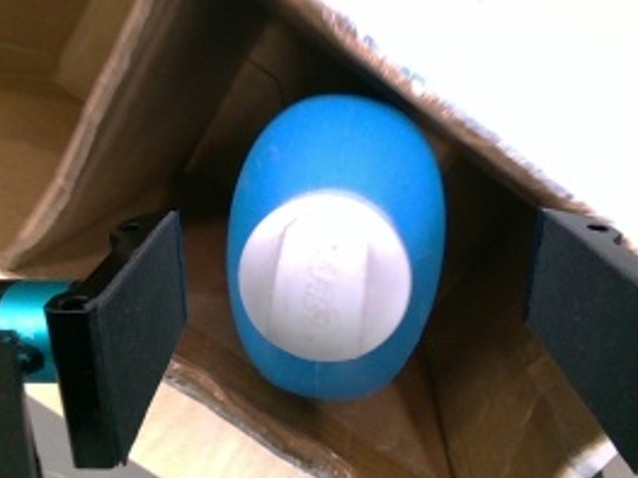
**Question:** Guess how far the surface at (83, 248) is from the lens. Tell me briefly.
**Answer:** Somewhere near 16.1 centimeters.

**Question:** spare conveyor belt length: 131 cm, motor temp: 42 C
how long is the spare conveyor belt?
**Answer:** 131 cm

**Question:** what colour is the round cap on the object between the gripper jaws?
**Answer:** White

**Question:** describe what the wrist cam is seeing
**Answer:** A blue rounded container with a white cap sits in a cardboard box compartment, with black gripper jaws on either side.

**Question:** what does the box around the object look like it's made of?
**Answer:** Brown cardboard

